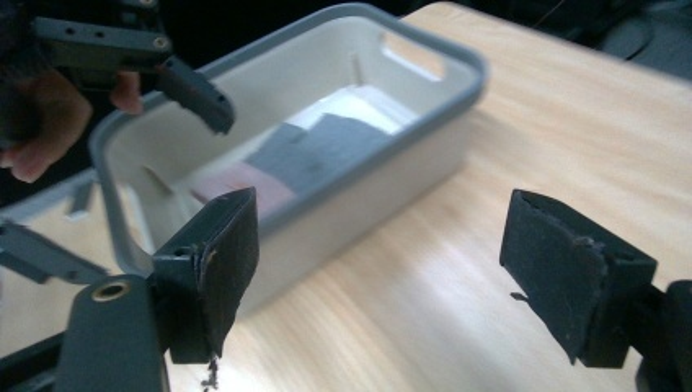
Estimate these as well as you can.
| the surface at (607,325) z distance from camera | 6.7 cm |
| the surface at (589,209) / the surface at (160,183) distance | 35.8 cm |
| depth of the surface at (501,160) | 29.8 cm |
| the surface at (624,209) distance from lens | 25.0 cm |
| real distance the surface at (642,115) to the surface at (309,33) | 30.4 cm |
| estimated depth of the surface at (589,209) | 25.5 cm |
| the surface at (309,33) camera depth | 34.1 cm |
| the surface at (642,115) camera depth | 30.0 cm |
